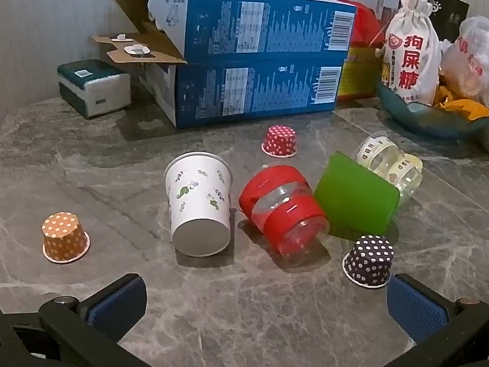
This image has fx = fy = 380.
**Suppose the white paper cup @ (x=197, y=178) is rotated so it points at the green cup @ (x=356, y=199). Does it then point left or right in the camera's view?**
right

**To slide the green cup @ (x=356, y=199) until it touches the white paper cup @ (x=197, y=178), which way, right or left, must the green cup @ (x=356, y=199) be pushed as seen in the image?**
left

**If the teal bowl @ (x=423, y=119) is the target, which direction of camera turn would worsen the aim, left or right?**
left

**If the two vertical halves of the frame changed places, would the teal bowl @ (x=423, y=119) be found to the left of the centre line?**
yes

